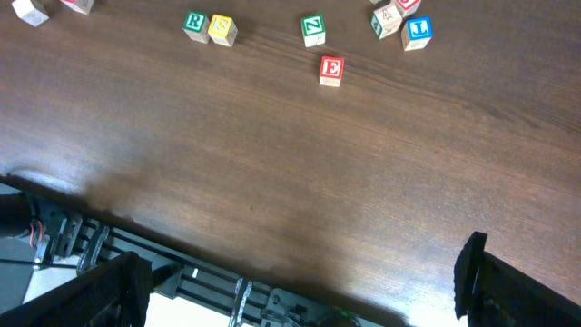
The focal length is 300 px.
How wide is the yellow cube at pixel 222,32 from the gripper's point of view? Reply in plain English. Probably around 1.6 in.
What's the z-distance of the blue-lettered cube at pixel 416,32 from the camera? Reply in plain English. Roughly 16.0 in from the viewpoint.
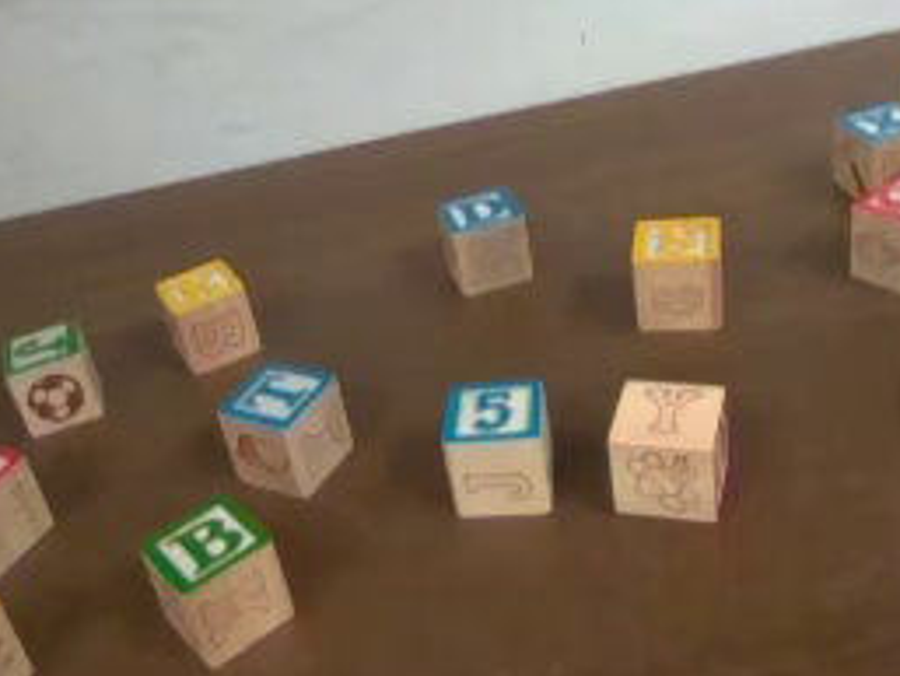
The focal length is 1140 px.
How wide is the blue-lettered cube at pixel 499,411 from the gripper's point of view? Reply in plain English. Probably around 1.2 in.
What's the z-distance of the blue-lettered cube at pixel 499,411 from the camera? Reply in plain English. Roughly 13.8 in from the viewpoint.
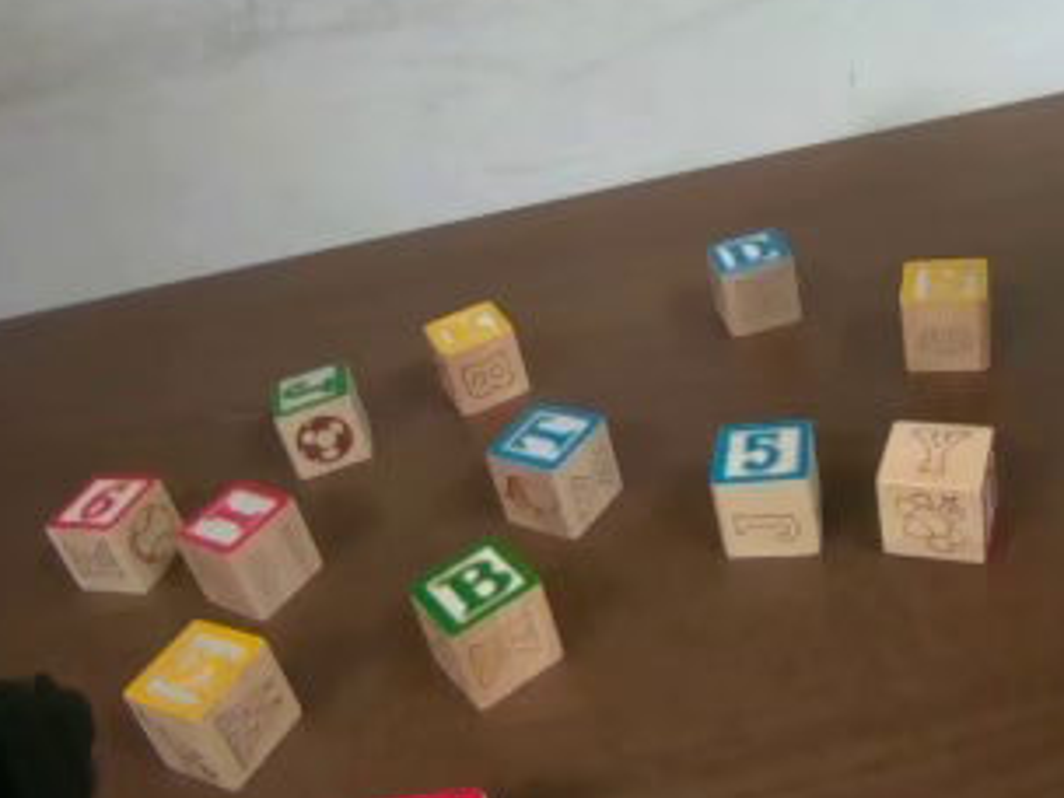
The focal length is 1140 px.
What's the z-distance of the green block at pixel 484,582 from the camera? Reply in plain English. Roughly 12.8 in from the viewpoint.
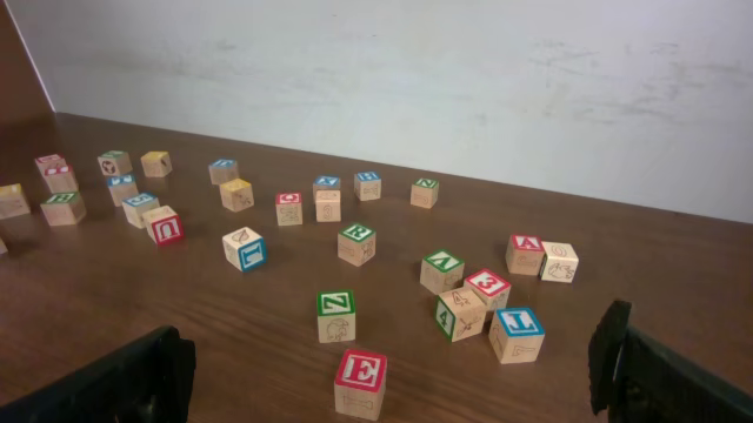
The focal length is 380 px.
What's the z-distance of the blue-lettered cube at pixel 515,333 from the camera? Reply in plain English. Roughly 11.4 in from the viewpoint.
